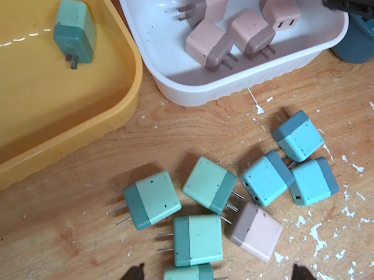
<question>how far should the hand go to the side and up or down to be in front of the single mint plug near (76,28)
Measure in m. A rough figure will do. Digits only. Positive means right and up.</question>
<answer>(-0.14, 0.08)</answer>
<question>how far till the fingertips are even with the single mint plug near (76,28)
Measure in m. A rough figure will do. Digits only.</question>
<answer>0.20</answer>
